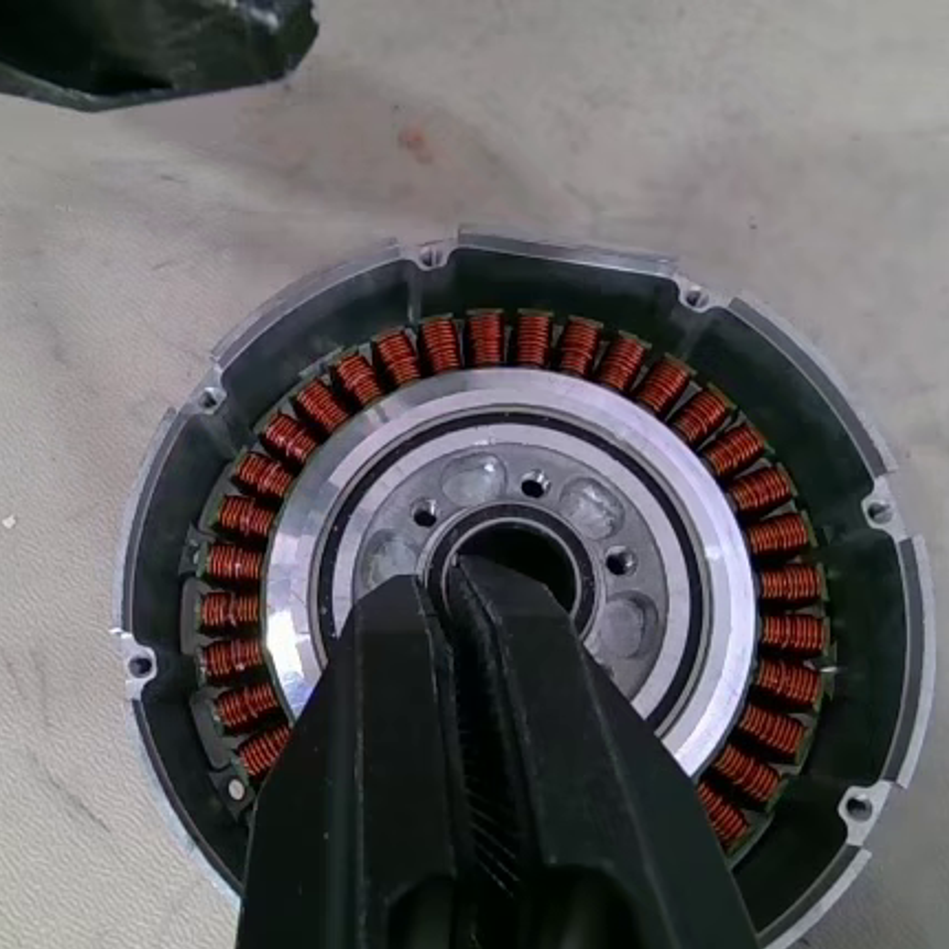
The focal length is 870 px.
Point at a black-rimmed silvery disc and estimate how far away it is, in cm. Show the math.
Position in the image: (588, 419)
Endpoints: (126, 535), (929, 628)
Apparent size = sqrt((929 - 126)**2 + (628 - 535)**2) = 808 px
Physical size ~ 9.8 cm
Distance from the camera = focal length * physical size / apparent size = 870 * 9.8 / 808 = 10.6 cm
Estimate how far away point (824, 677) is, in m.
0.108
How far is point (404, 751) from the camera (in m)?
0.062
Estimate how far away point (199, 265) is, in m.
0.152
